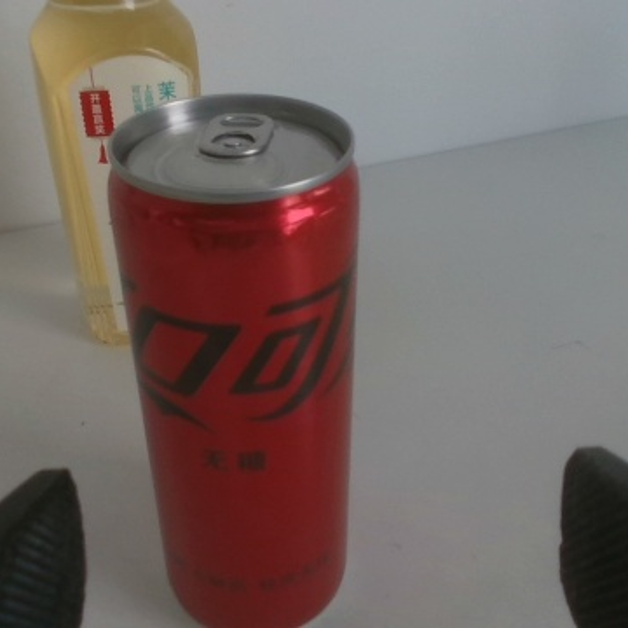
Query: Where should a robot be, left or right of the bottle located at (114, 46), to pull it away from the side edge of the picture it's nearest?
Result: Right
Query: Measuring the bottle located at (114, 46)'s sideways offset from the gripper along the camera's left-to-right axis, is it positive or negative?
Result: Negative
